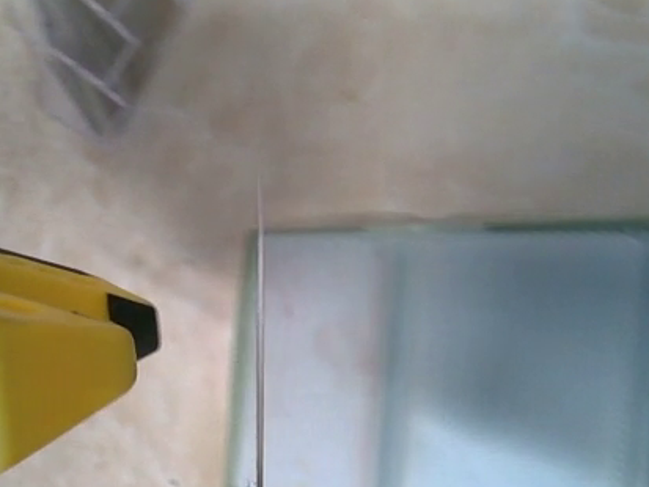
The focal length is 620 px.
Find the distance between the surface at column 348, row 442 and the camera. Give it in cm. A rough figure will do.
The surface at column 348, row 442 sits about 19 centimetres away.
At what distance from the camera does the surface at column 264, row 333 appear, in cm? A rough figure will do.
Around 23 centimetres.
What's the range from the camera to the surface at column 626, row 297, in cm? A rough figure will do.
I'd estimate 15 centimetres.
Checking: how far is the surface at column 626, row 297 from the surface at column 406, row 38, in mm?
Looks like 104 millimetres.
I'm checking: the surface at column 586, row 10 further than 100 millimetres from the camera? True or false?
True
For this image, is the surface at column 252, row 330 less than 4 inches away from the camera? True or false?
False
